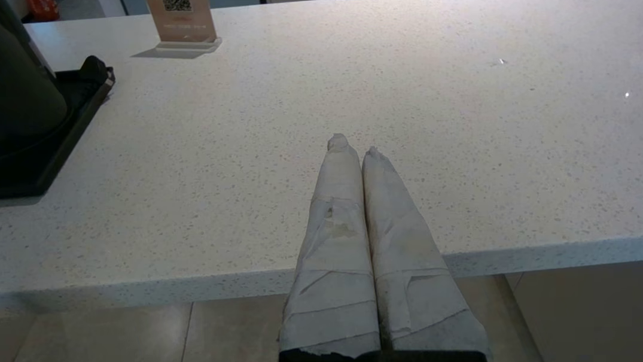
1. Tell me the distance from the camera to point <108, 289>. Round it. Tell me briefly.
The scene depth at point <108, 289> is 31 cm.
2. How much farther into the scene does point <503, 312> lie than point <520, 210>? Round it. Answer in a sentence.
In this image, point <503, 312> is behind point <520, 210> by roughly 82 cm.
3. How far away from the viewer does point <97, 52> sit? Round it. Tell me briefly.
Along the camera's viewing axis, point <97, 52> is 63 cm out.
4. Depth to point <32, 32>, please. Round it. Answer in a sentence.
The estimated depth of point <32, 32> from the camera is 70 cm.
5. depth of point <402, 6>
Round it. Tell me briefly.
The distance between the lens and point <402, 6> is 68 cm.
